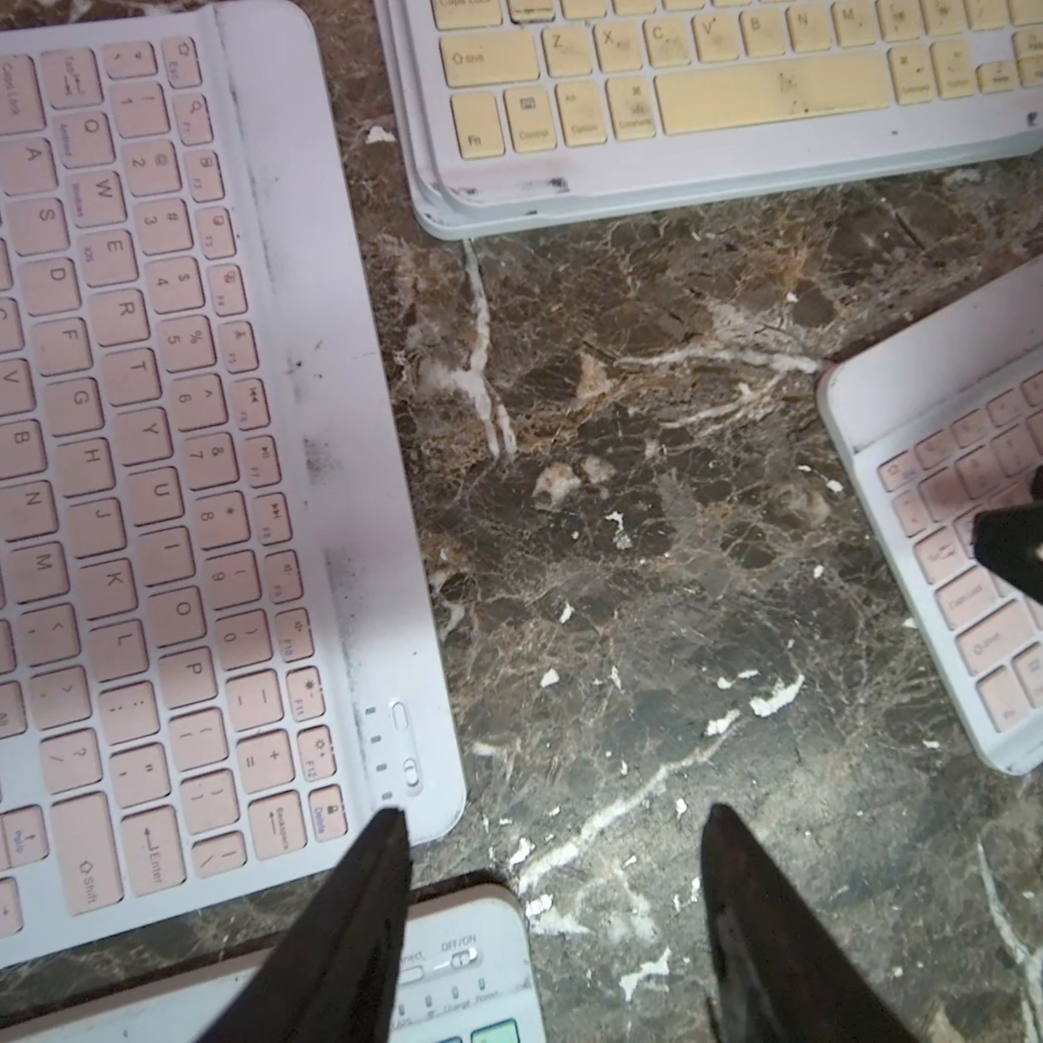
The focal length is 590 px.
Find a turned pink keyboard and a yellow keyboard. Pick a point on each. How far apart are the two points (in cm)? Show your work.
Turned pink keyboard: at (56, 276), depth ≈ 17.0 cm
Yellow keyboard: at (543, 92), depth ≈ 18.5 cm
Offset across the image ≈ 15.3 cm
Depth offset = 18.5 - 17.0 = 1.5 cm
Total distance = sqrt(offset across the image^2 + depth offset^2) = sqrt(15.3^2 + 1.5^2) = 15.4 cm
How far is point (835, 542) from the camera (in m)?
0.206
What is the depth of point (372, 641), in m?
0.176
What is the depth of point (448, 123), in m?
0.179
